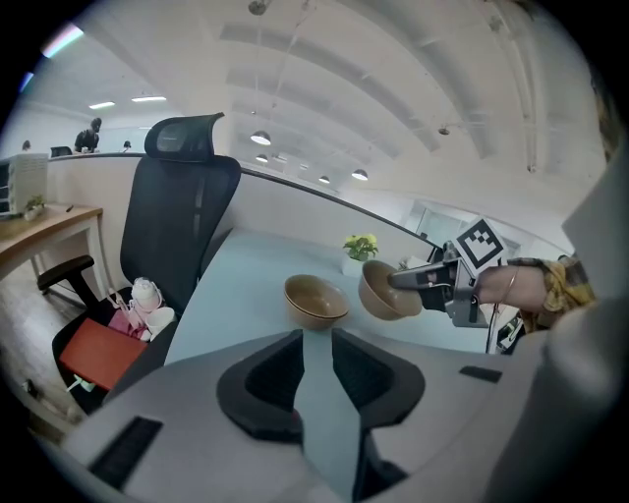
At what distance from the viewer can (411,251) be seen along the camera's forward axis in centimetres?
109.7

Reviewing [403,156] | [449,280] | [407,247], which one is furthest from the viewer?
[403,156]

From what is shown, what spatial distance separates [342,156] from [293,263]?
17.343 feet

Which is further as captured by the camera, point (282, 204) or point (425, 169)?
point (425, 169)

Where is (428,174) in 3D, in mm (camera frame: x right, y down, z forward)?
(2893, -2078, 3056)

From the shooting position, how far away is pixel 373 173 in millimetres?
4455

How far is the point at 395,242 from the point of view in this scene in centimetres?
98.2

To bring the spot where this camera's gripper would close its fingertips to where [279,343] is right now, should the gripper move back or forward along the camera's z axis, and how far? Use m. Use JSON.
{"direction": "back", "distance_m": 0.027}

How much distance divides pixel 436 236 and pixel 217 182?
5.256 metres

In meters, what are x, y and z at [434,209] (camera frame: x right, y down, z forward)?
(3.640, -1.365, 3.773)

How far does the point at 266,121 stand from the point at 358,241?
5.248 m

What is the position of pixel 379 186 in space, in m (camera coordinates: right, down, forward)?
(2.013, -2.177, 4.307)

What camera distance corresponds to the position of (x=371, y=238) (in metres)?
0.463

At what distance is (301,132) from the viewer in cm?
377.9

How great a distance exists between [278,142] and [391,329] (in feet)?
19.353

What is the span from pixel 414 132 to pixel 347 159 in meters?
2.332

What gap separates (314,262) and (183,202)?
0.458 metres

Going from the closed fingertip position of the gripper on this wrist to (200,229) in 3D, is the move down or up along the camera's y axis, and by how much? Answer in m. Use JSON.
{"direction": "up", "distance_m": 0.121}

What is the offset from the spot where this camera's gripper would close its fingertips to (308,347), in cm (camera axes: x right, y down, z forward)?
(-2.1, 8.5, 8.7)

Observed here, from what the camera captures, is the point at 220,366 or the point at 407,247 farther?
the point at 407,247

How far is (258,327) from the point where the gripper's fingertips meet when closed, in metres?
0.145

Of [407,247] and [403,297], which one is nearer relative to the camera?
[403,297]

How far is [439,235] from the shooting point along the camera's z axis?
12.235ft

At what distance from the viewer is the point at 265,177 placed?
56.3 cm

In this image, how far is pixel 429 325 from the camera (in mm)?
339

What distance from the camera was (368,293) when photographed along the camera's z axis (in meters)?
0.212

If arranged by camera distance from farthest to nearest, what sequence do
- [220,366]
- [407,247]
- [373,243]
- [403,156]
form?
[403,156], [407,247], [373,243], [220,366]
